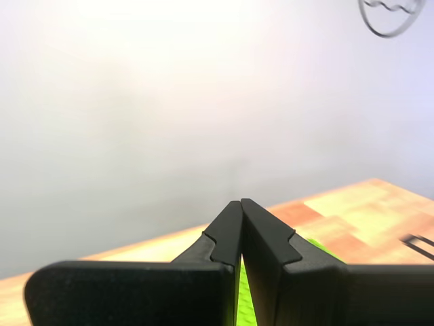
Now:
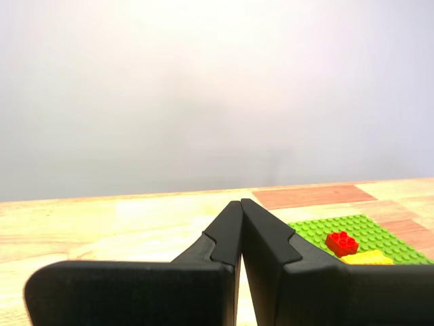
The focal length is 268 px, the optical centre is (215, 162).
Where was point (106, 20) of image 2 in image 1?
[39, 57]
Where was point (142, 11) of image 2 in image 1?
[79, 45]
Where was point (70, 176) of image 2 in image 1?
[20, 222]
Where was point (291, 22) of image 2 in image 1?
[232, 42]
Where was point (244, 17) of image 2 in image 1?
[186, 41]
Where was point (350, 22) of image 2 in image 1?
[287, 37]
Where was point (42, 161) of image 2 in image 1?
out of view
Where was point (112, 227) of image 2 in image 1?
hidden
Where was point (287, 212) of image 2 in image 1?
hidden
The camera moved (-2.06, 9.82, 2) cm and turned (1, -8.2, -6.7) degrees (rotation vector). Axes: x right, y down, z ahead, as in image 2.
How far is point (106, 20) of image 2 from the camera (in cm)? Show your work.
Same point in image 1: (39, 57)
Lens distortion: small
Corrected for the turn = (39, 57) rotated by (-1, 8.2, 6.7) degrees = (102, 54)
Shift in y = 54 - 20 = 34 px
Pixels from centre = 54 - 162 = -108 px
Depth = (focal length * move down - pixels from centre * move ahead) / shift = (268 * 9.82 - (-108) * 2) / 34 = (2631.76 - (-216)) / 34 = 2847.76 / 34 = 83.8 cm
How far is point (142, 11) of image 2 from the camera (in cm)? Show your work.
Same point in image 1: (79, 45)
Lens distortion: small
Corrected for the turn = (79, 45) rotated by (-1, 8.2, 6.7) degrees = (138, 45)
Shift in y = 45 - 11 = 34 px
Pixels from centre = 45 - 162 = -117 px
Depth = (focal length * move down - pixels from centre * move ahead) / shift = (268 * 9.82 - (-117) * 2) / 34 = (2631.76 - (-234)) / 34 = 2865.76 / 34 = 84.3 cm
